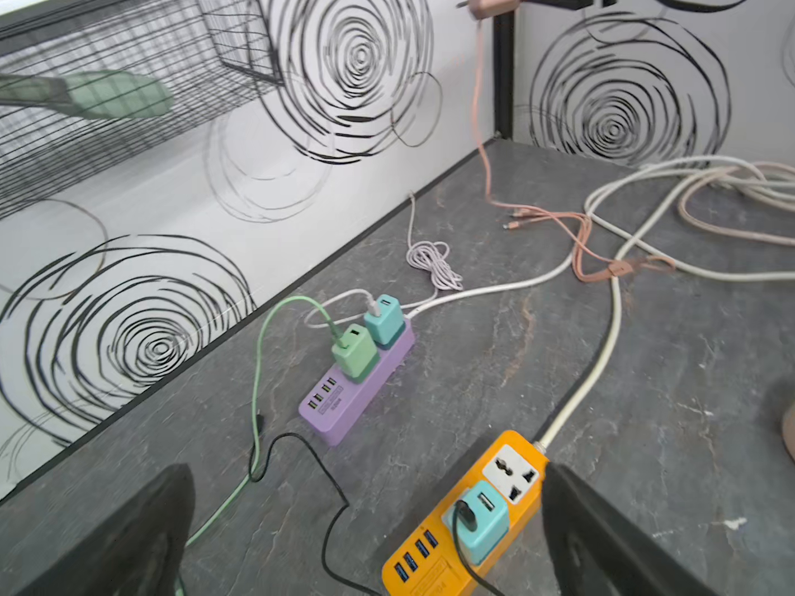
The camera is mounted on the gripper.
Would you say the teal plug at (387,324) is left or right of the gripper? right
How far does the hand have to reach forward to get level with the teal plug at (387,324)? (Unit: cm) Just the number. 28.2
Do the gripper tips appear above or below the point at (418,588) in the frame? above
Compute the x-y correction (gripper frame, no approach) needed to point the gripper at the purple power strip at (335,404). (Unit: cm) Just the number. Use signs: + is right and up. (-3.0, -21.5)
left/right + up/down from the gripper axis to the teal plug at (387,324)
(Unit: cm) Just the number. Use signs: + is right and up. (2.7, -15.3)
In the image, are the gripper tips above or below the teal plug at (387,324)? below
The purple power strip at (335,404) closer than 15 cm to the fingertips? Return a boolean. false
